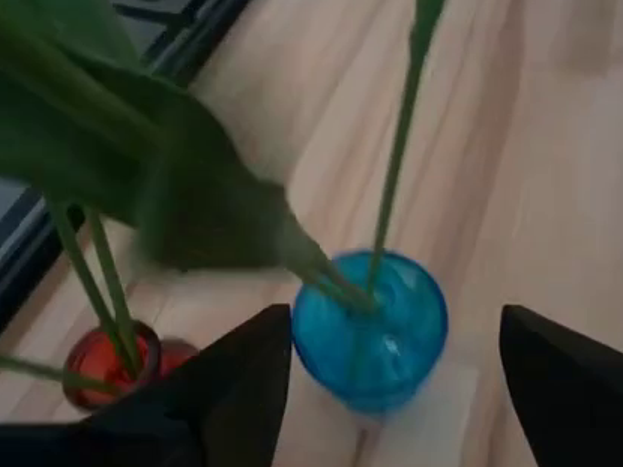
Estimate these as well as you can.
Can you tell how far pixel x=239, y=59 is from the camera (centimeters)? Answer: Around 44.5 centimeters.
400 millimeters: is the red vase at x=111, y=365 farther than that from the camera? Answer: No.
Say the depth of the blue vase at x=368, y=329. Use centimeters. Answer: Around 20.5 centimeters.
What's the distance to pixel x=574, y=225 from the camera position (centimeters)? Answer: Around 30.6 centimeters.
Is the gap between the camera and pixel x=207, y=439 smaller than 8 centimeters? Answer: Yes.
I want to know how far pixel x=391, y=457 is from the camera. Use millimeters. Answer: Around 251 millimeters.
